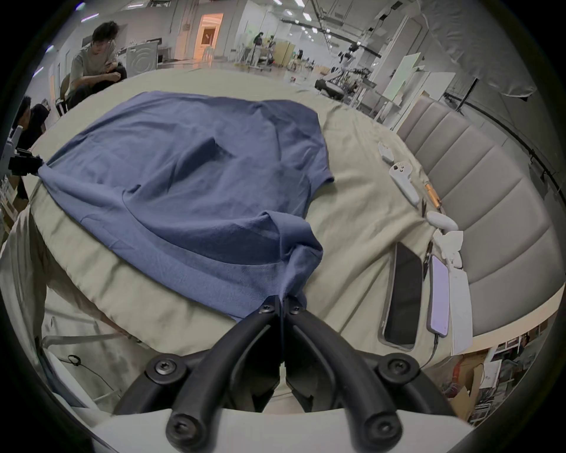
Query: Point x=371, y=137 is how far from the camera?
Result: 51.0 centimeters
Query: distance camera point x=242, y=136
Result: 26.2 centimeters
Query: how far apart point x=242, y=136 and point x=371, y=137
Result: 50.3 centimeters
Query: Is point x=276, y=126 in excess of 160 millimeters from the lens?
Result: yep
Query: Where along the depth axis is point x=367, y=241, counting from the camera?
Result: 22.2 centimeters
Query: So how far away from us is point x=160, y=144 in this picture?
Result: 20.9 centimeters
